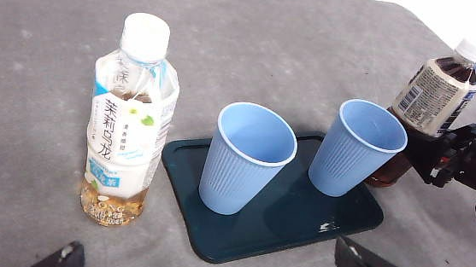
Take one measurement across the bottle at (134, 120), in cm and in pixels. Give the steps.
Actual span ≈ 5.8 cm
Opposite edges: (90, 115), (168, 125)
Span in the image = √((168 − 90)² + (125 − 115)²) = 79 px
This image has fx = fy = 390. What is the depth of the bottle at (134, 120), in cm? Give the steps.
Distance = focal length × actual span ÷ span in the image = 390 × 5.8 ÷ 79 = 28.6 cm
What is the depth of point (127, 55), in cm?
25.6
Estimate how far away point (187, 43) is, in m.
0.629
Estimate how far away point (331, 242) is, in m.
0.457
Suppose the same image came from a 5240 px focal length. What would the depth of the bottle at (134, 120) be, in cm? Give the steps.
Distance = focal length × actual span ÷ span in the image = 5240 × 5.8 ÷ 79 = 384.7 cm
